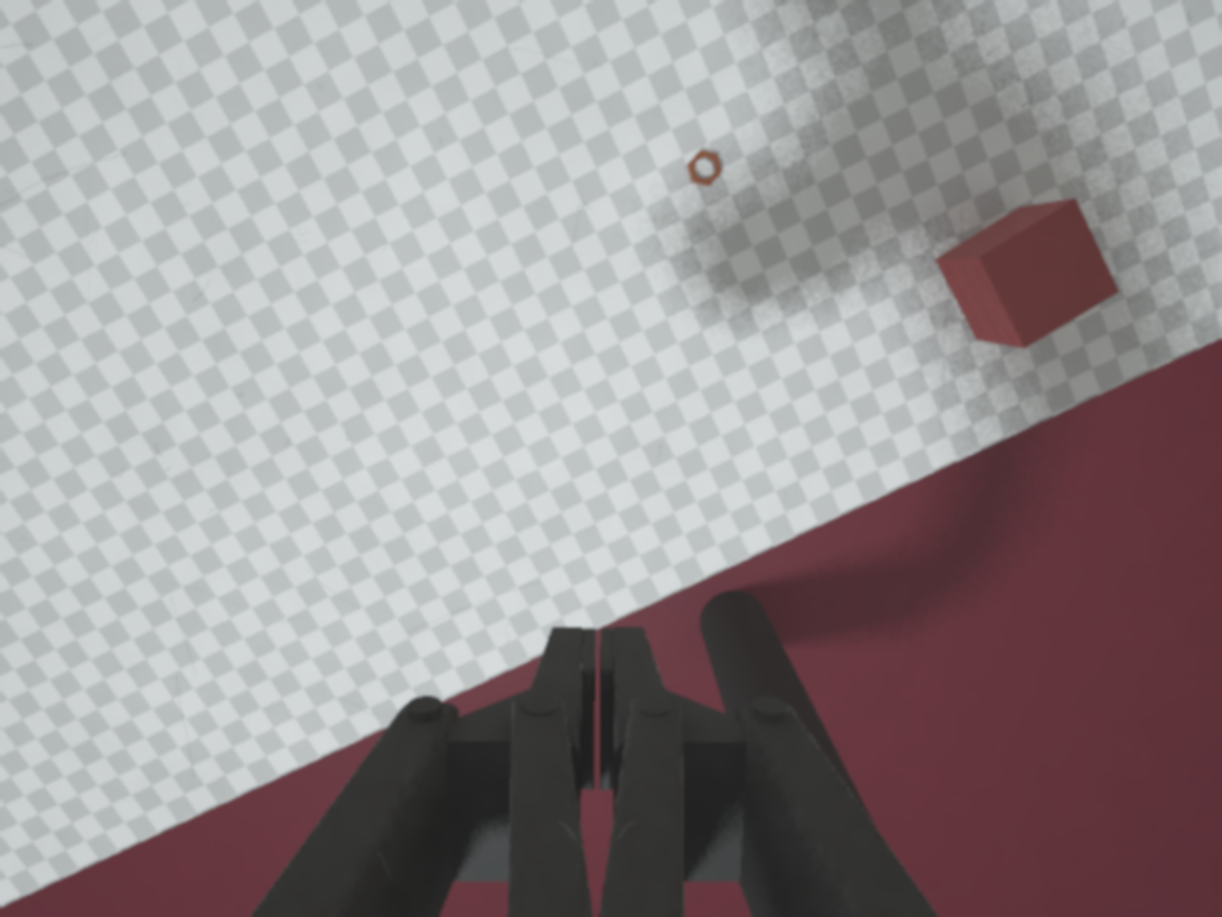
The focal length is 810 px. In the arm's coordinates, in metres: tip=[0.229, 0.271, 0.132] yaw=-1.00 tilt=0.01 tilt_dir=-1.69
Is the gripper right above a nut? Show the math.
Nut: at (715, 169)
Where the gripper would land: (593, 430)
Offset right in the picture ≈ 0.050 m
Offset up in the picture ≈ 0.111 m
Picture right, in the arm's axes = (cos(yaw), sin(yaw)) = (cos(-1.00), sin(-1.00)) = (0.540, -0.841)
Picture up, in the arm's axes = (-sin(yaw), cos(yaw)) = (0.841, 0.540)
Move = offset right · picture right + offset up · picture up = 0.050 · (0.540, -0.841) + 0.111 · (0.841, 0.540) = (0.120, 0.018) m
Goal = tip + move = (0.229, 0.271) + (0.120, 0.018) = (0.349, 0.289) m
Length of the move = √(0.120² + 0.018²) = 0.121 m
Lined up (within 0.02 m)? 0.121 ≥ 0.02, so no
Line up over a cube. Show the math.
Cube: at (1028, 274)
Where the gripper would land: (593, 430)
Offset right in the picture ≈ 0.167 m
Offset up in the picture ≈ 0.070 m
Picture right, in the arm's axes = (cos(yaw), sin(yaw)) = (cos(-1.00), sin(-1.00)) = (0.540, -0.841)
Picture up, in the arm's axes = (-sin(yaw), cos(yaw)) = (0.841, 0.540)
Move = offset right · picture right + offset up · picture up = 0.167 · (0.540, -0.841) + 0.070 · (0.841, 0.540) = (0.149, -0.103) m
Goal = tip + move = (0.229, 0.271) + (0.149, -0.103) = (0.378, 0.168) m
Length of the move = √(0.149² + (-0.103)²) = 0.181 m
Lined up before the move (within 0.02 m)? 0.181 ≥ 0.02, so no
